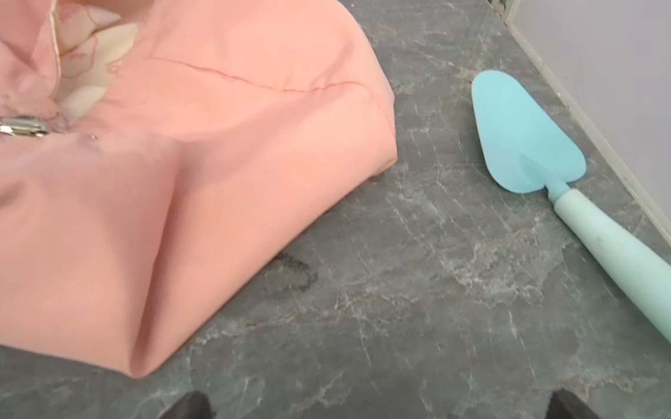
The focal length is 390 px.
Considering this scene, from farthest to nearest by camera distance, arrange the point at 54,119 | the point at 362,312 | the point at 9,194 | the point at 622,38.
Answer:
the point at 622,38
the point at 54,119
the point at 362,312
the point at 9,194

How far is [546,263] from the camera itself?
203 millimetres

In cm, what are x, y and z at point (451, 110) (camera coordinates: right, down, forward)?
(8.6, -6.8, 27.6)

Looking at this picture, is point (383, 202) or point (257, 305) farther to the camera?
point (383, 202)

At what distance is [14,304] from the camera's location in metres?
0.150

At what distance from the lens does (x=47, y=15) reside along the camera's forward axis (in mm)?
242

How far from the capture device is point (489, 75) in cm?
26.2

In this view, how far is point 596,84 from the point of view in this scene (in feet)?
1.081

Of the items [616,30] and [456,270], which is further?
[616,30]

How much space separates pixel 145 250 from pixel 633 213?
0.271 meters

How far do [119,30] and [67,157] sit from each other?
143 mm

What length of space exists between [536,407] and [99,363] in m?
0.172

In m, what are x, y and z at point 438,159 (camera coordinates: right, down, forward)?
(0.067, -0.031, 0.246)

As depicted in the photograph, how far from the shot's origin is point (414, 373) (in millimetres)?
168

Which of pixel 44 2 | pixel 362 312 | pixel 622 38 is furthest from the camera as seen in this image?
pixel 622 38

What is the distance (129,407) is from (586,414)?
0.502 feet

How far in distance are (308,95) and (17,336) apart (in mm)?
159

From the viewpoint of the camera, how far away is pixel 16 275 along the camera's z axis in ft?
0.478

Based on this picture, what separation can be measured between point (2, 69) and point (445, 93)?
0.861ft

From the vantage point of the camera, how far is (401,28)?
1.104 feet

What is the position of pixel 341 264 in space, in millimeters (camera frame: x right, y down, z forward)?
(4, 25, 198)

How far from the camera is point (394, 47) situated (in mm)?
317

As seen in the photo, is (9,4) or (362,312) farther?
(9,4)
